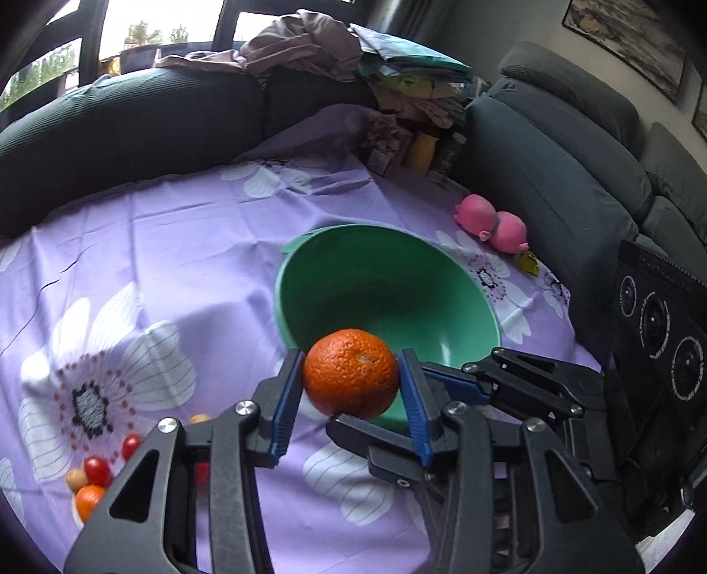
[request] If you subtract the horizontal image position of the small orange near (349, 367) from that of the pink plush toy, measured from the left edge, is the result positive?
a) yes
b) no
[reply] a)
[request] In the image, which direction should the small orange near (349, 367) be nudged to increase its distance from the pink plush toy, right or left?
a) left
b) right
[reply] a)
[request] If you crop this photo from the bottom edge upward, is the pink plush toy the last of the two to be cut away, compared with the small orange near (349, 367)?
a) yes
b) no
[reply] a)
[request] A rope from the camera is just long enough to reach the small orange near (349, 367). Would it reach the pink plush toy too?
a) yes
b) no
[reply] b)
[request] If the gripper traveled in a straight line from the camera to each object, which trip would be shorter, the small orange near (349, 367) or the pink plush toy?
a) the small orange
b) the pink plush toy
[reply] a)
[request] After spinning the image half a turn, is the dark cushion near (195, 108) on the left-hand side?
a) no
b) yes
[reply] a)
